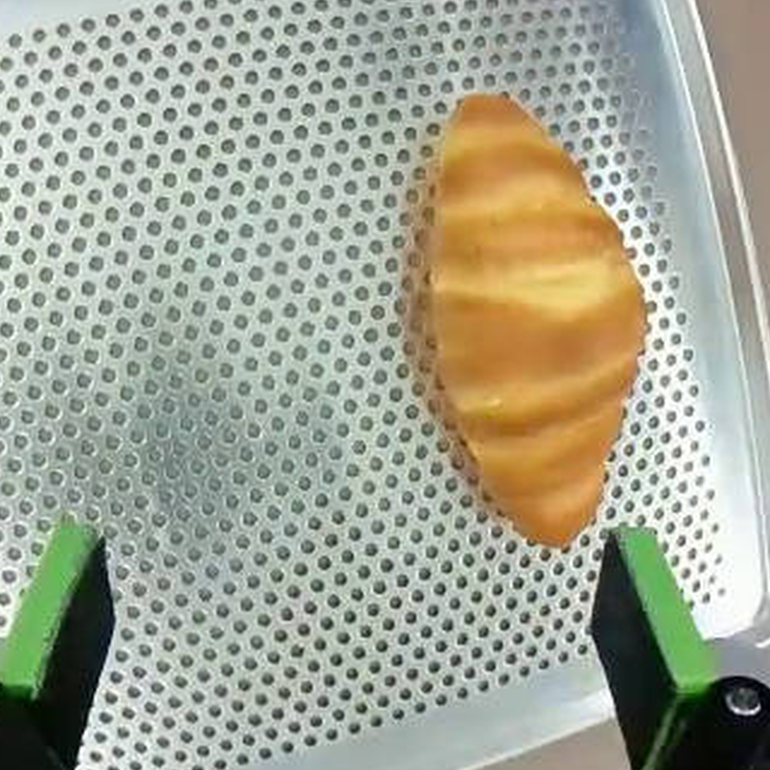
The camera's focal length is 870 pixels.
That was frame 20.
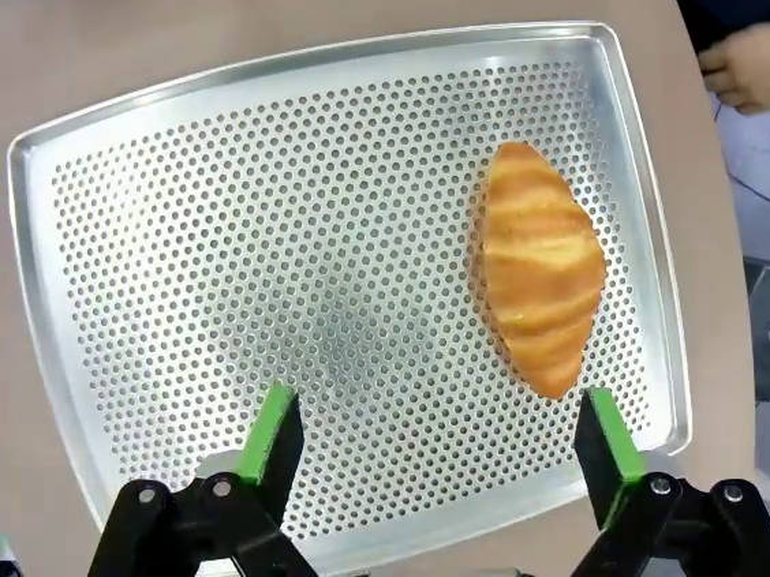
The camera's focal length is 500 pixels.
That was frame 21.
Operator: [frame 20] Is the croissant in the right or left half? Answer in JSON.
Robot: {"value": "right"}
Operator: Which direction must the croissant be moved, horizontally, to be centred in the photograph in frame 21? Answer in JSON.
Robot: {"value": "left"}
